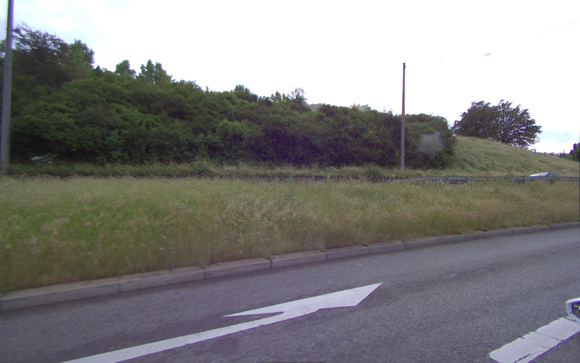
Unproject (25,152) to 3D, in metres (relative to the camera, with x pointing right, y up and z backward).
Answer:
(-16.40, 1.87, -18.26)

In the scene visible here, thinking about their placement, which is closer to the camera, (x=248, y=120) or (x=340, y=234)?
(x=340, y=234)

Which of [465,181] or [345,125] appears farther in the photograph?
[345,125]

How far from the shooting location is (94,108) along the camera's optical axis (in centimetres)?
1866

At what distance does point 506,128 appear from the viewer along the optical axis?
195 feet

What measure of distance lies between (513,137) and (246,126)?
62.5 metres

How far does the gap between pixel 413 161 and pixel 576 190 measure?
1888 centimetres

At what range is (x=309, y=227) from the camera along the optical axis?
6.09m

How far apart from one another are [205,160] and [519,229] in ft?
58.4

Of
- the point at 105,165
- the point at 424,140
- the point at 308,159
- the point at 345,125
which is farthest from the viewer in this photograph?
the point at 424,140

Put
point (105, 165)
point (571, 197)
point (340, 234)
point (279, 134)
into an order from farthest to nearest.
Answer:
point (279, 134)
point (105, 165)
point (571, 197)
point (340, 234)

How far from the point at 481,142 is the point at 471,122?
15.7 meters

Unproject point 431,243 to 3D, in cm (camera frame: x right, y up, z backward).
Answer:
(333, -137, -712)

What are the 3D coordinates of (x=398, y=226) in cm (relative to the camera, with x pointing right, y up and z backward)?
(257, -100, -723)

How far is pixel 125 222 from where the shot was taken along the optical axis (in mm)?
5031

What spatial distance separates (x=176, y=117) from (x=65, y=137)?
812 cm

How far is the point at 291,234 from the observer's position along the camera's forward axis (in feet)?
20.3

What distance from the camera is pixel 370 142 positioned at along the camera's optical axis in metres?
30.7

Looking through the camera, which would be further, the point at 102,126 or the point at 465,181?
the point at 102,126

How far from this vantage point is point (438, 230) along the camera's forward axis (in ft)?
26.1

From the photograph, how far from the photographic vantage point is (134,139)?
20288 millimetres

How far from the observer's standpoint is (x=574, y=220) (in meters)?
10.9

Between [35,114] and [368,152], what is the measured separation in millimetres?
25463
